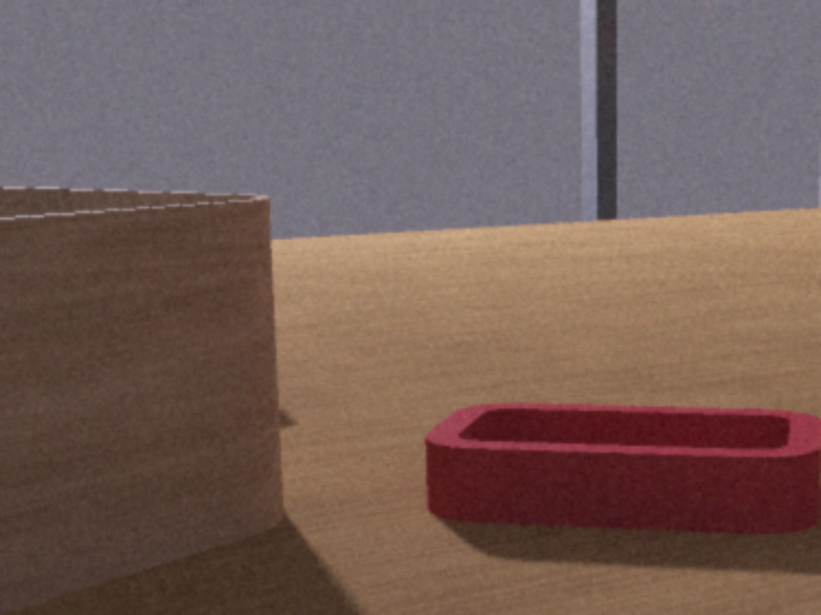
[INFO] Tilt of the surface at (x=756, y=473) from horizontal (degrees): 90
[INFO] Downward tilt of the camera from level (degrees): 7
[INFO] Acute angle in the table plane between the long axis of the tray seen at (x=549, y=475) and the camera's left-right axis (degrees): 16
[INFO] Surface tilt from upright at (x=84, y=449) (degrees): 0
